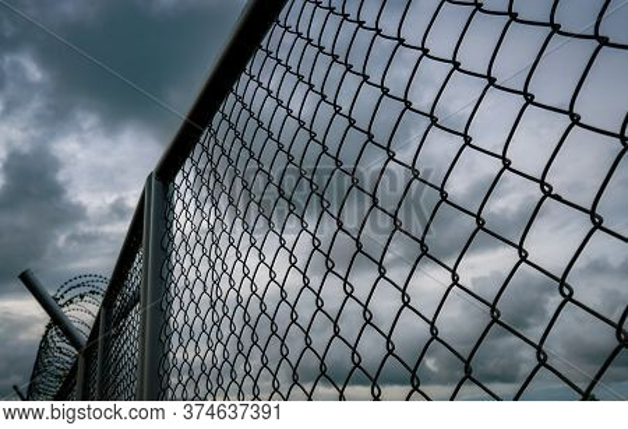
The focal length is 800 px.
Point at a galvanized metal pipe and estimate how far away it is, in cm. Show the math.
Pixel: (154, 291)
Edge pixels: (151, 400), (154, 173)
Span in the image = √((154 − 151)² + (400 − 173)²) = 227 px
Actual span ≈ 62.0 cm
Depth = focal length × actual span ÷ span in the image = 800 × 62.0 ÷ 227 = 218.5 cm
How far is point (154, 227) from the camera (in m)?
2.278
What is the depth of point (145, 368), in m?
2.114
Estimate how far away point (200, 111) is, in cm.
205.0
